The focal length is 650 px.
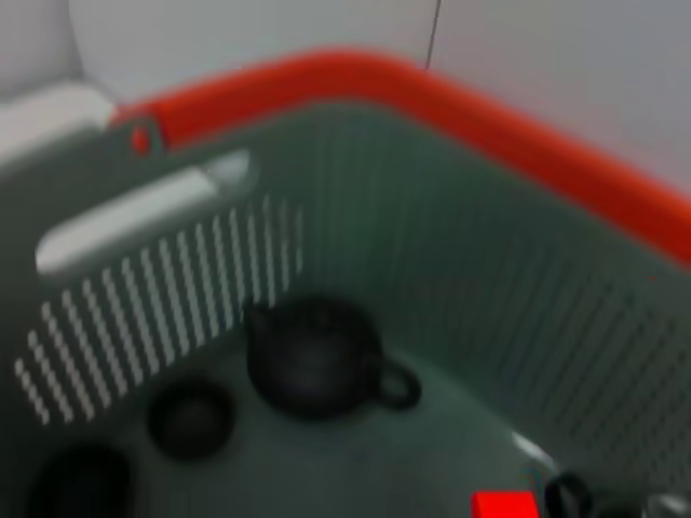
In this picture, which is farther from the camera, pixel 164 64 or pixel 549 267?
pixel 164 64

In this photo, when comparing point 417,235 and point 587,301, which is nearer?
point 587,301

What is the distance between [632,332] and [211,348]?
23.7 centimetres

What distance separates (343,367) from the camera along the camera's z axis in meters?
0.371

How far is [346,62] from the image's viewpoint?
32.4 cm

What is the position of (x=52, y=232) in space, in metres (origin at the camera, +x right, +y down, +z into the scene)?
(-0.121, -0.012, 0.267)

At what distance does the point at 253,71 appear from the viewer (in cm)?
31.1

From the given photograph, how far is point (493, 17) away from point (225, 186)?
0.511 feet

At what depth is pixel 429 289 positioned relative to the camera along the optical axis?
0.381m

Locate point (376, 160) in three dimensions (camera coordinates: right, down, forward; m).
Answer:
(0.013, -0.053, 0.341)

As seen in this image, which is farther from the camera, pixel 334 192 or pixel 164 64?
pixel 164 64

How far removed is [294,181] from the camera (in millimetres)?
350

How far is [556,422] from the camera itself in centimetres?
36.4

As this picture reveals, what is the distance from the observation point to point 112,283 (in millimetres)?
312

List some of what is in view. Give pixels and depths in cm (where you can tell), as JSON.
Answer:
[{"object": "teapot", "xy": [314, 357], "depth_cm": 36.7}, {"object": "red block", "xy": [506, 503]}]

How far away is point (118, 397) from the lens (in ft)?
1.203

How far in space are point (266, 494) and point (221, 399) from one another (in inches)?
2.44

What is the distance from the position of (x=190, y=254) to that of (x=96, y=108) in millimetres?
350
